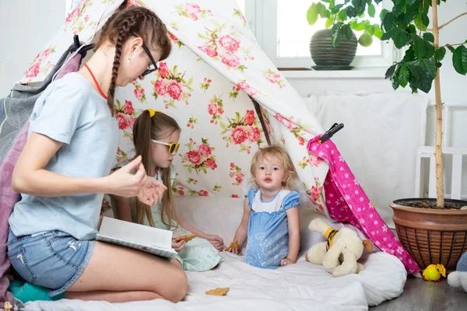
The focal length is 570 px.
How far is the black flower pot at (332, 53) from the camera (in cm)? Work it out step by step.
Opposite edges: (309, 46), (357, 46)
True span: about 26.3 cm
Span in the image = 357 - 309 = 48 px
Depth = focal length * true span / span in the image = 570 * 26.3 / 48 = 312.3 cm
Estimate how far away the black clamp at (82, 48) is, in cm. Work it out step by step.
Opposite edges: (73, 37), (94, 47)
True span: about 7.7 cm
Span in the image = sqrt((94 - 73)^2 + (47 - 37)^2) = 23 px
Depth = focal length * true span / span in the image = 570 * 7.7 / 23 = 190.8 cm
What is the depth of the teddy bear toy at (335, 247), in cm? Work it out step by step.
Opposite edges: (309, 223), (371, 251)
True span: about 23.3 cm
Span in the image = sqrt((371 - 309)^2 + (251 - 223)^2) = 68 px
Depth = focal length * true span / span in the image = 570 * 23.3 / 68 = 195.3 cm
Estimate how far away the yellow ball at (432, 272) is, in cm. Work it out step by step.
Opposite edges: (422, 273), (441, 273)
True span: about 6.9 cm
Span in the image = 441 - 422 = 19 px
Depth = focal length * true span / span in the image = 570 * 6.9 / 19 = 207.0 cm
